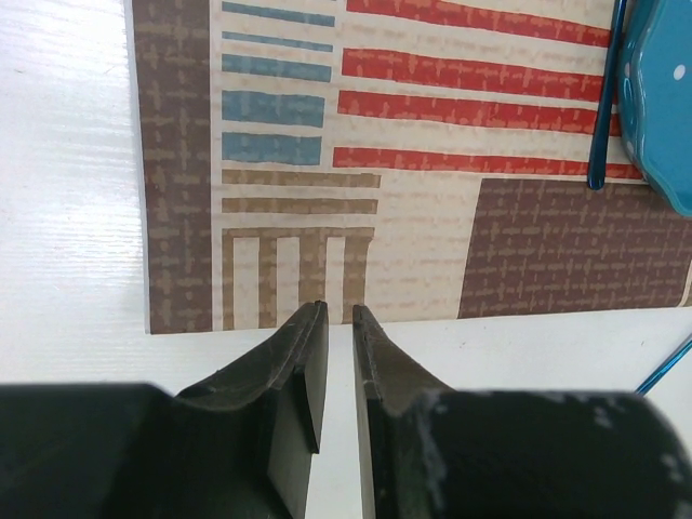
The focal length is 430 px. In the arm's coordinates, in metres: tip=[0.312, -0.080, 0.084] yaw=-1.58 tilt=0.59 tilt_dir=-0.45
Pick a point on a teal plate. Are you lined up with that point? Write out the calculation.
Teal plate: pixel (654, 85)
Where the gripper would land: (304, 244)
Offset right in the image ≈ 0.192 m
Offset up in the image ≈ 0.077 m
Image right, in the arm's axes = (cos(yaw), sin(yaw)) = (cos(-1.58), sin(-1.58)) = (-0.009, -1.000)
Image up, in the arm's axes = (-sin(yaw), cos(yaw)) = (1.000, -0.009)
Move = offset right × image right + offset up × image up = 0.192 × (-0.009, -1.000) + 0.077 × (1.000, -0.009) = (0.075, -0.193) m
Goal = tip + move = (0.312, -0.080) + (0.075, -0.193) = (0.387, -0.273) m
Length of the move = √(0.075² + (-0.193)²) = 0.207 m
Lined up (within 0.02 m)? 0.207 ≥ 0.02, so no
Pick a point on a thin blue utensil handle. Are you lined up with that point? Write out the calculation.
Thin blue utensil handle: pixel (601, 130)
Where the gripper would land: (304, 244)
Offset right in the image ≈ 0.173 m
Offset up in the image ≈ 0.054 m
Image right, in the arm's axes = (cos(yaw), sin(yaw)) = (cos(-1.58), sin(-1.58)) = (-0.009, -1.000)
Image up, in the arm's axes = (-sin(yaw), cos(yaw)) = (1.000, -0.009)
Move = offset right × image right + offset up × image up = 0.173 × (-0.009, -1.000) + 0.054 × (1.000, -0.009) = (0.052, -0.173) m
Goal = tip + move = (0.312, -0.080) + (0.052, -0.173) = (0.364, -0.253) m
Length of the move = √(0.052² + (-0.173)²) = 0.181 m
Lined up (within 0.02 m)? 0.181 ≥ 0.02, so no
